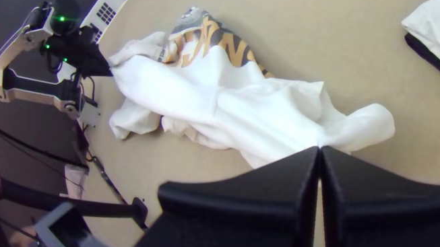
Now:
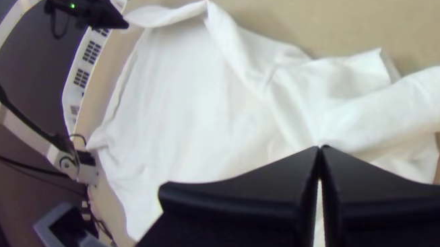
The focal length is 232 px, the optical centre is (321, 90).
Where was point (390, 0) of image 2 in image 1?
out of view
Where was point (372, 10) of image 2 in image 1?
out of view
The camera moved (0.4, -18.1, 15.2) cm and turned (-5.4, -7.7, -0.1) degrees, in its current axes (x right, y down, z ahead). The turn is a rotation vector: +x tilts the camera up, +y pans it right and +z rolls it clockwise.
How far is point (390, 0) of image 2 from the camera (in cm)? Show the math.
In image 1: out of view, so can't triangulate
Depth ≈ 28.6 cm
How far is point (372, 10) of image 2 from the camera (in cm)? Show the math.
In image 1: out of view, so can't triangulate
Depth ≈ 28.6 cm
